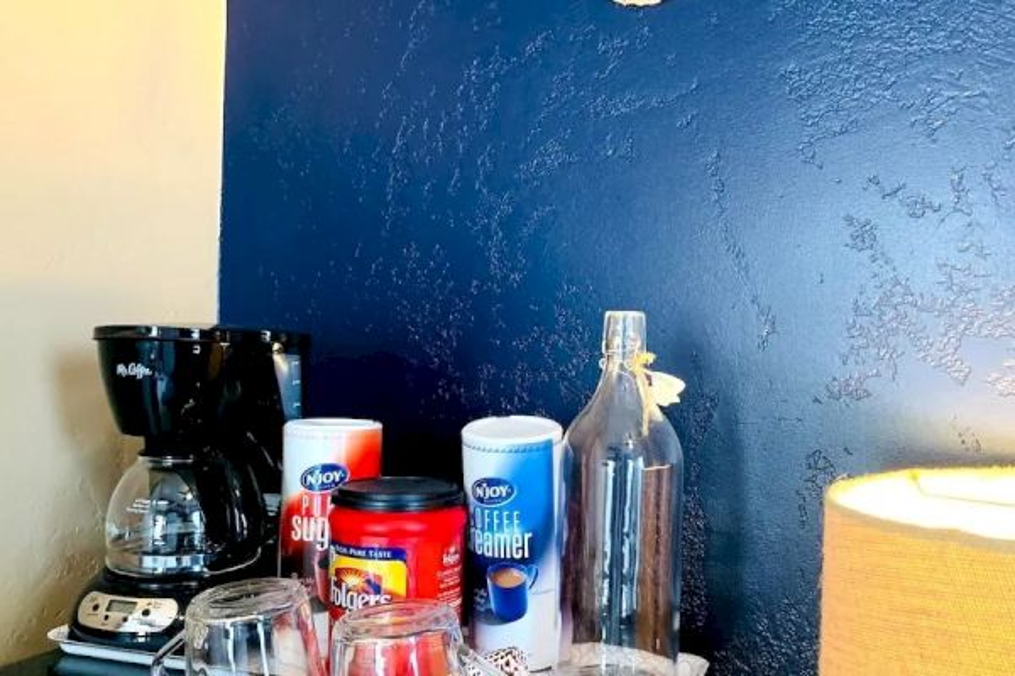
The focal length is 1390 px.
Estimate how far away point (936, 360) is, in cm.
98.6
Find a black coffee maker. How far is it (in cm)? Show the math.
Pixel: (190, 472)
Endpoints: (139, 648), (230, 330)
Apparent span = sqrt((230 - 139)^2 + (648 - 330)^2) = 331 px
Physical span ≈ 25.8 cm
Depth = focal length * physical span / apparent span = 1390 * 25.8 / 331 = 108.3 cm
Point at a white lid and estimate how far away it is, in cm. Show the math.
Pixel: (511, 431)
Endpoints: (462, 433), (562, 430)
Apparent span = sqrt((562 - 462)^2 + (433 - 430)^2) = 100 px
Physical span ≈ 7.3 cm
Depth = focal length * physical span / apparent span = 1390 * 7.3 / 100 = 101.5 cm
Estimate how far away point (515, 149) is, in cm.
116.9
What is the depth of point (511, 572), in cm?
98.4
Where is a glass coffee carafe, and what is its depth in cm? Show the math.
Pixel: (183, 517)
Endpoints: (107, 528), (259, 507)
Apparent span = sqrt((259 - 107)^2 + (528 - 507)^2) = 153 px
Physical span ≈ 12.0 cm
Depth = focal length * physical span / apparent span = 1390 * 12.0 / 153 = 109.0 cm
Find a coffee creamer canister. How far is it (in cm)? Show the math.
Pixel: (513, 534)
Endpoints: (510, 416), (530, 666)
Apparent span = sqrt((530 - 510)^2 + (666 - 416)^2) = 251 px
Physical span ≈ 17.8 cm
Depth = focal length * physical span / apparent span = 1390 * 17.8 / 251 = 98.6 cm
